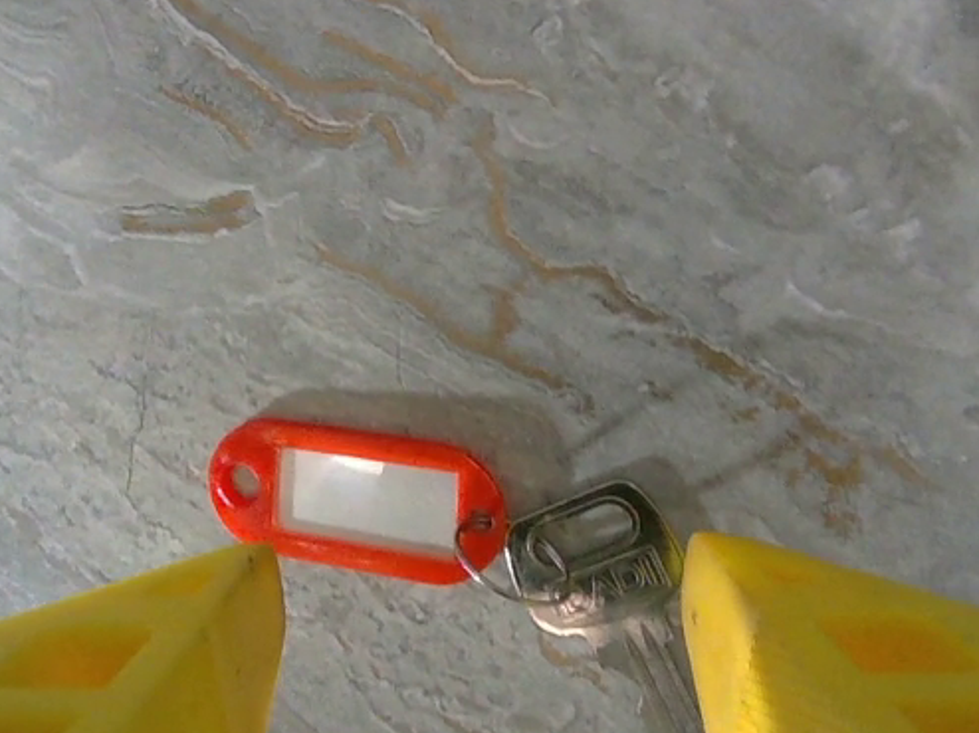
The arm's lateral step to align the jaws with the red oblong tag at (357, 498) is 19 mm left.
